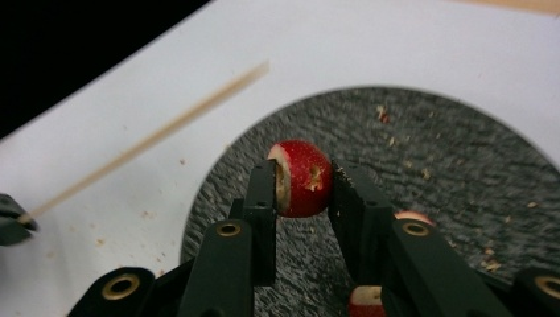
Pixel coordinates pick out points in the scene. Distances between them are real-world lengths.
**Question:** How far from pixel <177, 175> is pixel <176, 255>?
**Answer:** About 74 mm, straight-line.

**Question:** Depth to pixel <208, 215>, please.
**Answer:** It's about 192 mm away.

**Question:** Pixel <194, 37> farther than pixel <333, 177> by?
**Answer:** The gap is 299 mm.

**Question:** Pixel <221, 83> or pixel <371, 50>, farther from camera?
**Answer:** Pixel <221, 83>, by depth.

